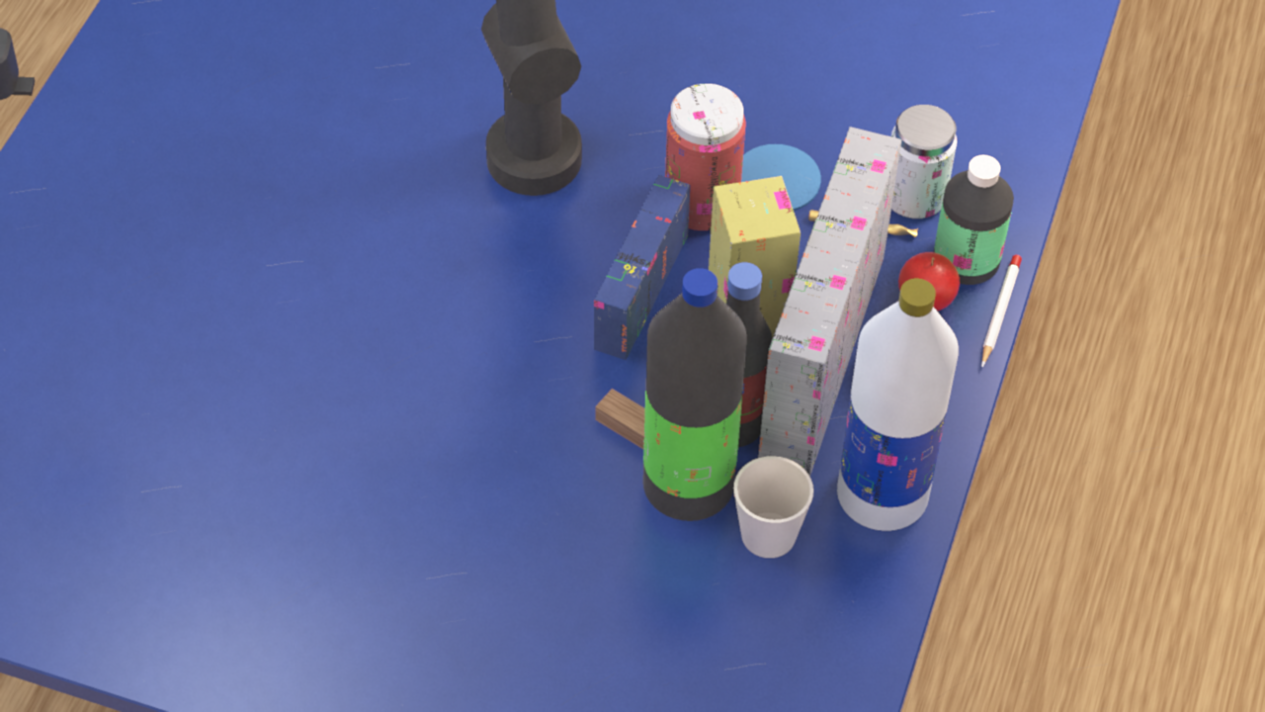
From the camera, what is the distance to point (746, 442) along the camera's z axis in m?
2.360

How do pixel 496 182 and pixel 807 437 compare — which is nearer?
pixel 807 437

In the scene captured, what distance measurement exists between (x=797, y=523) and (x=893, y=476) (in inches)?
3.90

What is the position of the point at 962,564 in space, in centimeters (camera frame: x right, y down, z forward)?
(42.3, 26.7, 312.2)

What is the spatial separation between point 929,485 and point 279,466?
62.2 cm

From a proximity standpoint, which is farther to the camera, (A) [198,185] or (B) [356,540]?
(A) [198,185]

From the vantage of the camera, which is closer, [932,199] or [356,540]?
[356,540]

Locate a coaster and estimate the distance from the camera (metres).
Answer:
(786, 165), 2.573 metres

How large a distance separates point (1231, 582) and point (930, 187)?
0.900m

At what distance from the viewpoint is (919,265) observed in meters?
2.430

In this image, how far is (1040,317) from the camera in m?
3.360

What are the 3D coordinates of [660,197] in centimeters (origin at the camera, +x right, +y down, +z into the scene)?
(2.8, -15.9, 244.2)

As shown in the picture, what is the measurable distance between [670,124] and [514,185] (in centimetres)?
19.8

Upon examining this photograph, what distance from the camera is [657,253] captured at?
2.409 metres

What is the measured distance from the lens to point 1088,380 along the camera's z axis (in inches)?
129.86

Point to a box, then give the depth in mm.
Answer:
(641, 267), 2388 mm

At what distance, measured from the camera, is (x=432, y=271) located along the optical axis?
248.7cm

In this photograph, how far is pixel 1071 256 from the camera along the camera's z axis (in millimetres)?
3426

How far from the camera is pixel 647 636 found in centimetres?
223.7
